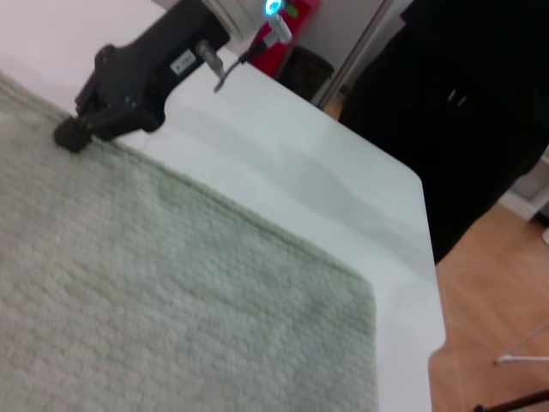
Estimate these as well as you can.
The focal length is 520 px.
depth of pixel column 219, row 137 approximately 541 mm
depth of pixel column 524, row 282 approximately 2623 mm
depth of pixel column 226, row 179 approximately 479 mm
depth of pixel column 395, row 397 approximately 366 mm
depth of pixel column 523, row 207 approximately 3378 mm
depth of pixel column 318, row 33 approximately 2900 mm
